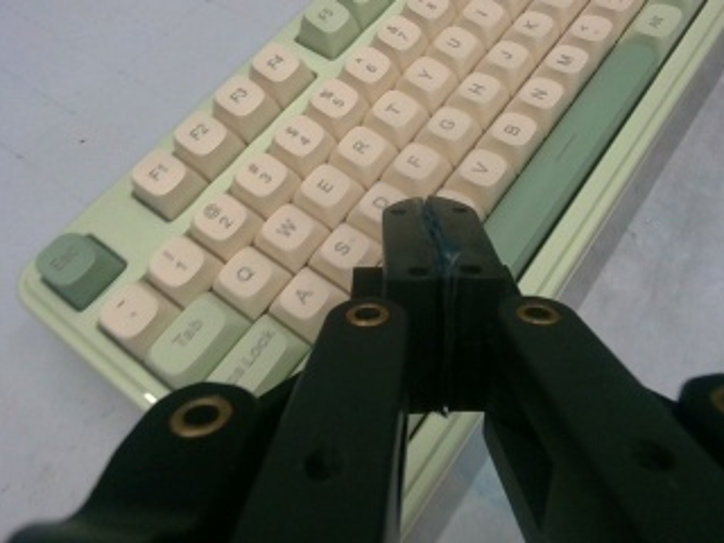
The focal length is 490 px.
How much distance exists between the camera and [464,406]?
0.09 metres

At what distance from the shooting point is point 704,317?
0.499 ft

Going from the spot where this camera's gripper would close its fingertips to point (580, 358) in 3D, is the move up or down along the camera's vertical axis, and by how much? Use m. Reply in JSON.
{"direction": "down", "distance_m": 0.017}

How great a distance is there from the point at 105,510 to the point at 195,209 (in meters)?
0.13

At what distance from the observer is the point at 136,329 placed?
5.65 inches

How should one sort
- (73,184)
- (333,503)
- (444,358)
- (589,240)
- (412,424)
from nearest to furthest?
(333,503) → (444,358) → (412,424) → (589,240) → (73,184)

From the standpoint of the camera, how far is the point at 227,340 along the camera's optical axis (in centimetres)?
14.4

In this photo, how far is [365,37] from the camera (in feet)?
0.62

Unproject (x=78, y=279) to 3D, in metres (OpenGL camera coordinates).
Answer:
(-0.083, -0.002, -0.151)

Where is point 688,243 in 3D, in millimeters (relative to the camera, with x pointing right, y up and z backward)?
(115, 10, -164)

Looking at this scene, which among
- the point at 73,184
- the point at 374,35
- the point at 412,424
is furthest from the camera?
the point at 73,184

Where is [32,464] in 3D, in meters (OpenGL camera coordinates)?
(-0.106, -0.063, -0.167)

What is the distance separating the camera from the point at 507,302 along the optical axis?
3.16 inches

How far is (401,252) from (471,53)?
0.12m

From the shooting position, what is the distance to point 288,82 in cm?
17.6

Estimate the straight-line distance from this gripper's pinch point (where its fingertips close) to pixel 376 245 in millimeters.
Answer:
45

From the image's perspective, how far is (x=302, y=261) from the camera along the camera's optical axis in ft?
0.50

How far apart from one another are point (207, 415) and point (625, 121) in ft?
0.56

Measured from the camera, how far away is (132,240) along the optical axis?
164mm

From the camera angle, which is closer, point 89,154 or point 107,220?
point 107,220

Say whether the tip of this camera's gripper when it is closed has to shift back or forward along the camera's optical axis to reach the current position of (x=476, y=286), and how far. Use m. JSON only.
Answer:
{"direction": "back", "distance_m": 0.024}

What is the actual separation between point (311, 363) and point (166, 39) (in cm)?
24.2

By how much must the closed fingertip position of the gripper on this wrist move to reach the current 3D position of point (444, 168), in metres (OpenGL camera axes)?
(0.014, 0.029, -0.052)

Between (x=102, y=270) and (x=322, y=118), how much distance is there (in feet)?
0.28

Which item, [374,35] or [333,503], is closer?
[333,503]
